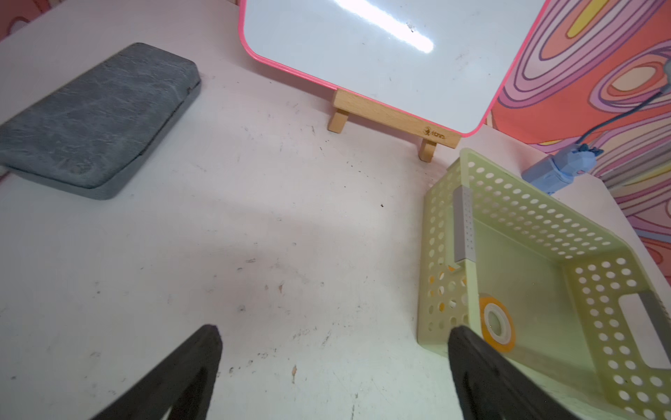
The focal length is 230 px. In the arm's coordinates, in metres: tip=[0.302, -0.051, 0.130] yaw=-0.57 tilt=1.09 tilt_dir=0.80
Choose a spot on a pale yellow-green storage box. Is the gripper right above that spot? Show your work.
Pale yellow-green storage box: at (553, 266)
Where the gripper would land: (282, 356)
Error right in the image ~ 0.412 m
Error up in the image ~ 0.122 m
Image right, in the arm's axes = (cos(yaw), sin(yaw)) = (cos(-0.57), sin(-0.57)) = (0.842, -0.540)
Image up, in the arm's axes = (-sin(yaw), cos(yaw)) = (0.540, 0.842)
Move = error right * image right + error up * image up = 0.412 * (0.842, -0.540) + 0.122 * (0.540, 0.842) = (0.413, -0.120) m
New position = tip + move = (0.302, -0.051) + (0.413, -0.120) = (0.715, -0.171) m
Distance to move = sqrt(0.413**2 + (-0.120)**2) = 0.430 m
Lined up (within 0.02 m)? 0.430 >= 0.02, so no
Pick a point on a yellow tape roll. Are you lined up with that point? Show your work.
Yellow tape roll: at (497, 334)
Where the gripper would land: (282, 356)
Error right in the image ~ 0.243 m
Error up in the image ~ 0.024 m
Image right, in the arm's axes = (cos(yaw), sin(yaw)) = (cos(-0.57), sin(-0.57)) = (0.842, -0.540)
Image up, in the arm's axes = (-sin(yaw), cos(yaw)) = (0.540, 0.842)
Move = error right * image right + error up * image up = 0.243 * (0.842, -0.540) + 0.024 * (0.540, 0.842) = (0.218, -0.111) m
New position = tip + move = (0.302, -0.051) + (0.218, -0.111) = (0.520, -0.162) m
Distance to move = sqrt(0.218**2 + (-0.111)**2) = 0.245 m
Lined up (within 0.02 m)? 0.245 >= 0.02, so no
